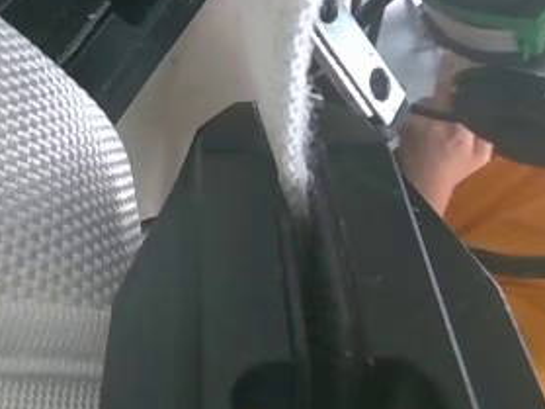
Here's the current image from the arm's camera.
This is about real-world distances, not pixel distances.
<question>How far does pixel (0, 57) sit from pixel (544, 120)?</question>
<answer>That's roughly 23.5 cm.</answer>
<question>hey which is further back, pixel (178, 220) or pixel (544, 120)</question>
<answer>Pixel (544, 120) lies farther out.</answer>
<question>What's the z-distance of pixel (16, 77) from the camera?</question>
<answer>Close to 8.5 cm.</answer>
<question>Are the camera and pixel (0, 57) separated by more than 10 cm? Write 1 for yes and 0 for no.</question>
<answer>0</answer>
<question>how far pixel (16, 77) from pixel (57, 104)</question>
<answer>The distance is about 0.7 cm.</answer>
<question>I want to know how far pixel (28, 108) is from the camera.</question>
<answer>It's roughly 8.6 cm from the lens.</answer>
